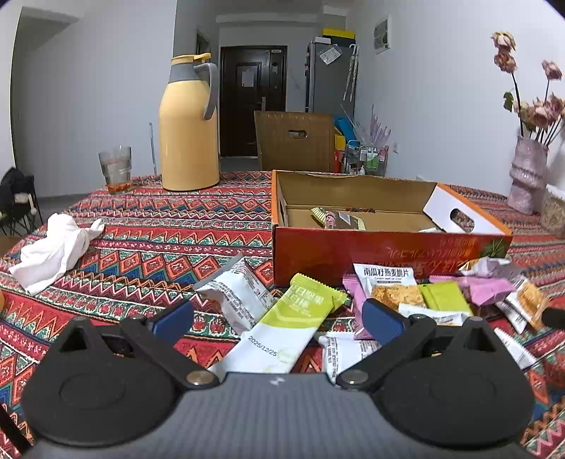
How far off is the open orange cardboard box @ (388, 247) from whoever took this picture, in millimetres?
247 mm

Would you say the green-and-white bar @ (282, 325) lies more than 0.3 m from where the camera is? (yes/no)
no

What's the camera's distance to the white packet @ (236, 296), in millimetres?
203 mm

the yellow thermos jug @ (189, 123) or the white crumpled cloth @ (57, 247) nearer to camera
the white crumpled cloth

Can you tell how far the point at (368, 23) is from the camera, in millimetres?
1944 mm

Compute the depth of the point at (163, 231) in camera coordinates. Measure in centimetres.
37.7 cm

